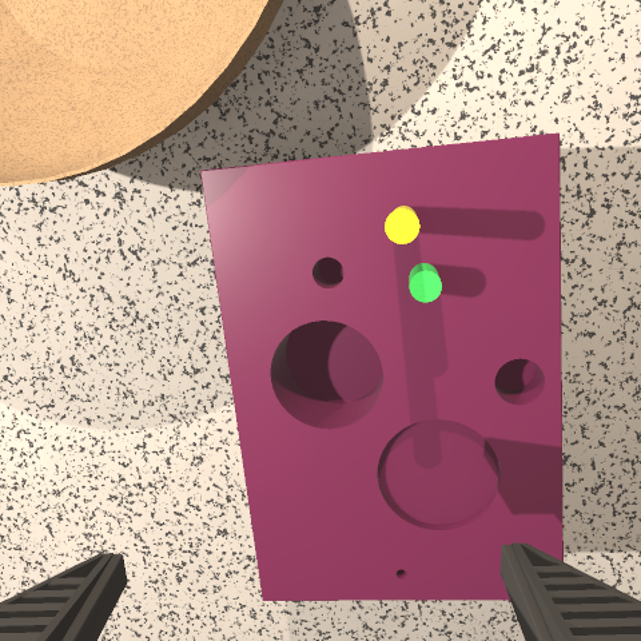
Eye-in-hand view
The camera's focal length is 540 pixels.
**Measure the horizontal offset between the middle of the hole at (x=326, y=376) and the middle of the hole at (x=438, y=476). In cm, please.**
6.6

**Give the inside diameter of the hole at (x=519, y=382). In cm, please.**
2.0

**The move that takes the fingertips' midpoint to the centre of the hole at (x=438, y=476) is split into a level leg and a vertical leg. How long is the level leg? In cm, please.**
5.3

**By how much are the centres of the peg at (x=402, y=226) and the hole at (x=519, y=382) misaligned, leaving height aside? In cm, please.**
8.3

